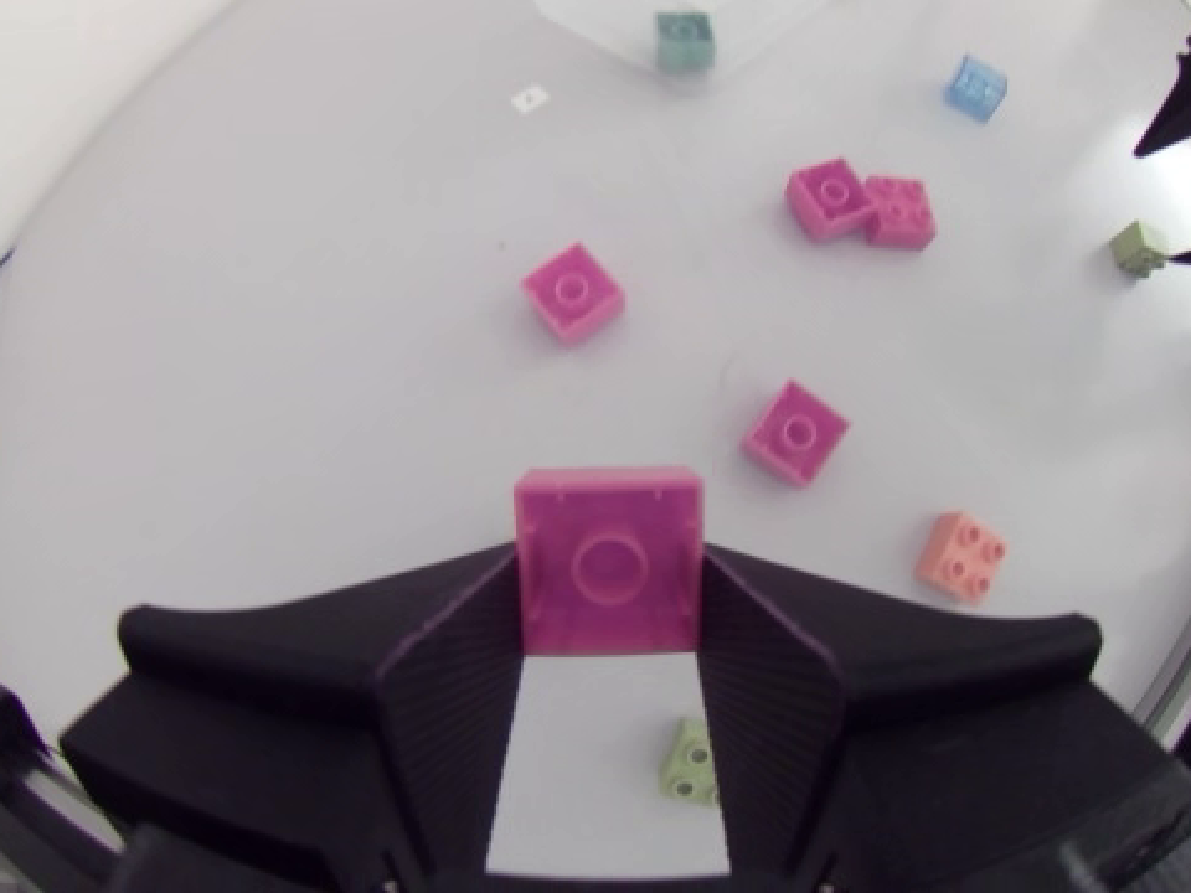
[request] Is the magenta brick near x=574, y=293 narrow enough for a parallel gripper with a 20 mm stroke?
[reply] No.
[request] Going by the picture alone, is the magenta brick near x=574, y=293 up or down from the pink brick near x=609, y=519? One word.
[reply] up
[request] Taking the small green brick near x=686, y=40 as the reference, is the pink brick near x=609, y=519 closer or farther from the camera's point of view?
[reply] closer
